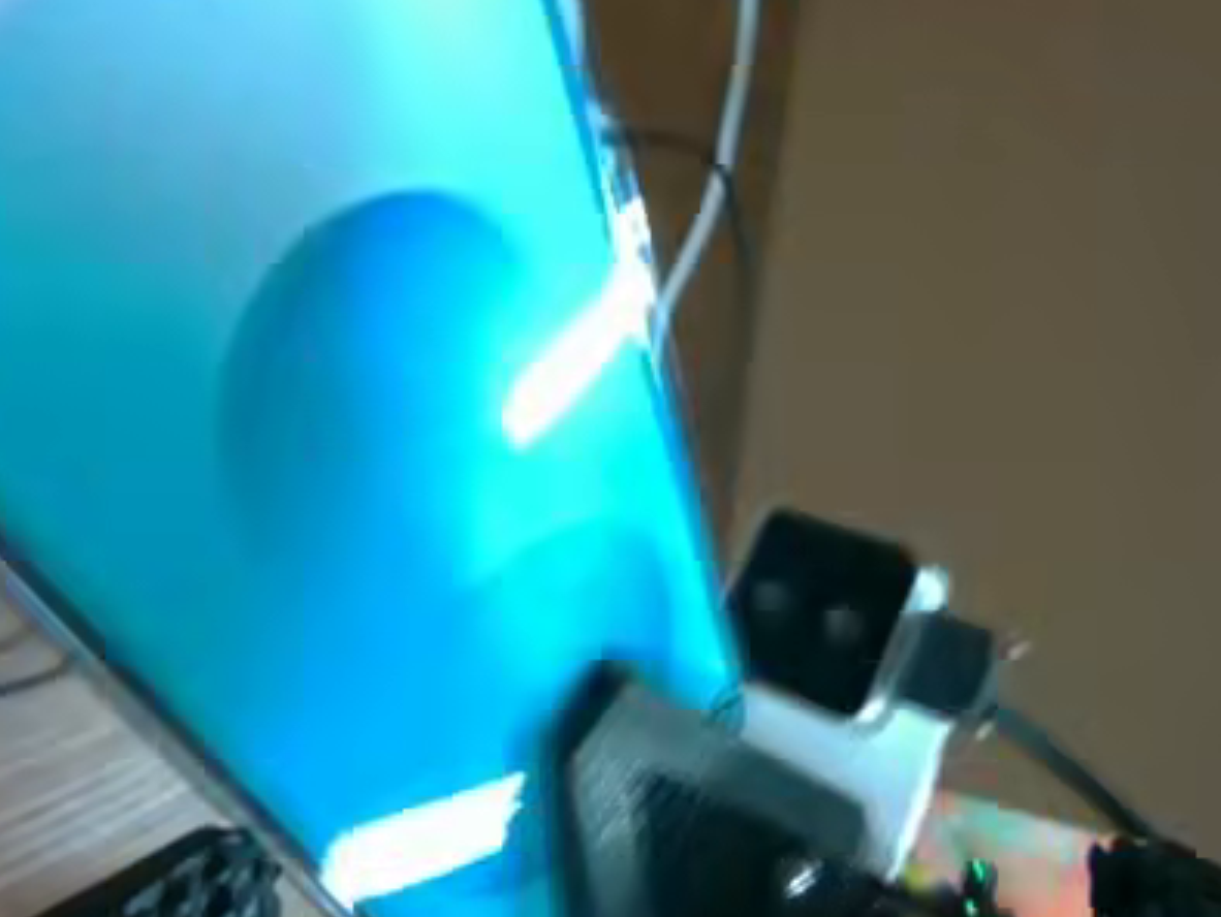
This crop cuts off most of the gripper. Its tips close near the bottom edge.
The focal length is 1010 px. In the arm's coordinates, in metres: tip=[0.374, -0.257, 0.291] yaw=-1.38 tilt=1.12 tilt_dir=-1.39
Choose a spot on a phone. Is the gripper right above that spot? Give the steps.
Phone: pixel (240, 432)
Where the gripper would land: (391, 766)
Gap right in the picture ~ -0.008 m
Gap up in the picture ~ 0.041 m
Picture right, in the arm's axes = (cos(yaw), sin(yaw)) = (cos(-1.38), sin(-1.38)) = (0.190, -0.982)
Picture up, in the arm's axes = (-sin(yaw), cos(yaw)) = (0.982, 0.190)
Move = gap right * picture right + gap up * picture up = -0.008 * (0.190, -0.982) + 0.041 * (0.982, 0.190) = (0.039, 0.016) m
Target = tip + move = (0.374, -0.257) + (0.039, 0.016) = (0.413, -0.241) m
Distance to move = sqrt(0.039**2 + 0.016**2) = 0.042 m
Lined up (within 0.02 m)? 0.042 >= 0.02, so no
